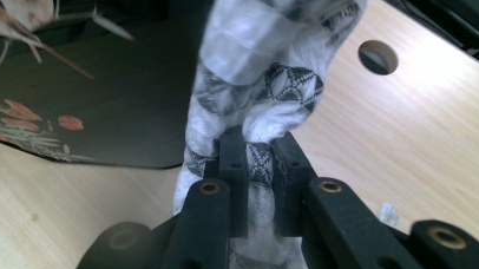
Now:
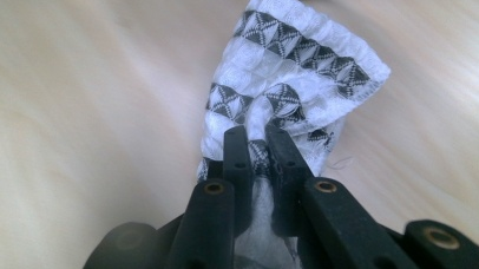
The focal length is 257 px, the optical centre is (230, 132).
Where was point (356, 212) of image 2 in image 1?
on the gripper
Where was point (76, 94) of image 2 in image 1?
out of view
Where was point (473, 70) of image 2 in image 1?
hidden
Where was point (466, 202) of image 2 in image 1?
out of view
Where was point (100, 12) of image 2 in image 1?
[18, 210]
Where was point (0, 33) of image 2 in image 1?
out of view
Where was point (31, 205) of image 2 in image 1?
out of view
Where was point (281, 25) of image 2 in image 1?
hidden
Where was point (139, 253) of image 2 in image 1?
on the gripper
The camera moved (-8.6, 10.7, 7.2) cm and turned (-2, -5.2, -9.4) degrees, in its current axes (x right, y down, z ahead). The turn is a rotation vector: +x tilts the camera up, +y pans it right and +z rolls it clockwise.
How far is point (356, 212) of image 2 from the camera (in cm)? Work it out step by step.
Same point in image 1: it moves with the camera, so can't triangulate
Estimated depth ~ 5.9 cm
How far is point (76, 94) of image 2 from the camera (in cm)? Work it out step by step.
Same point in image 1: out of view, so can't triangulate
Estimated depth ~ 14.7 cm
